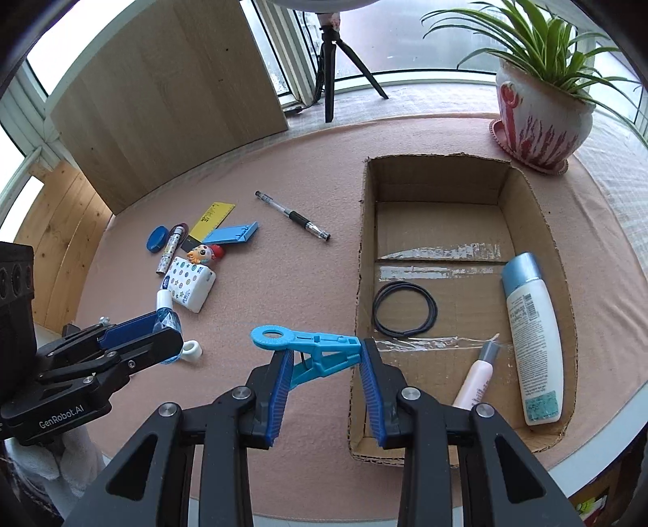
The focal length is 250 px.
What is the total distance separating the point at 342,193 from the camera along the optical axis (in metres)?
0.301

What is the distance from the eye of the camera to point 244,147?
42.9 cm

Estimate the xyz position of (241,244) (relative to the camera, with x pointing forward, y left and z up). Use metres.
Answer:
(0.305, 0.107, 0.047)

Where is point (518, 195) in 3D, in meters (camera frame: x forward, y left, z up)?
(0.190, -0.199, 0.089)

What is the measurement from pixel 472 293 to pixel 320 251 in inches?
6.44

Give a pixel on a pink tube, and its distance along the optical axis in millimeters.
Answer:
(478, 373), 157 millimeters

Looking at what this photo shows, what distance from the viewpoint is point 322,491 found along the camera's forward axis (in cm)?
16.4

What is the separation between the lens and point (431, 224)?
0.801 ft

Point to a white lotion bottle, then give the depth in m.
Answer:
(531,333), 0.142 m

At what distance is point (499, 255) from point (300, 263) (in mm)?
213

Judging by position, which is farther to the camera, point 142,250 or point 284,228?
point 142,250

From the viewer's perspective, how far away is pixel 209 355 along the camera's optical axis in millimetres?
249

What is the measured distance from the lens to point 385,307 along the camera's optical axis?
8.66 inches

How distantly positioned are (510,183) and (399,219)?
0.137 meters

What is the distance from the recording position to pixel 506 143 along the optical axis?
277mm

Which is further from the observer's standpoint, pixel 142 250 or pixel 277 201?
pixel 142 250

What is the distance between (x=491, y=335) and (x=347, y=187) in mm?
239

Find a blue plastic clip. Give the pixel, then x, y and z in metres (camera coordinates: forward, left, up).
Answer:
(312, 345), at (0.107, 0.006, -0.028)

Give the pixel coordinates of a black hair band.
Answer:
(405, 308)

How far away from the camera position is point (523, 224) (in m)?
0.186

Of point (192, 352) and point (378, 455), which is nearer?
point (378, 455)
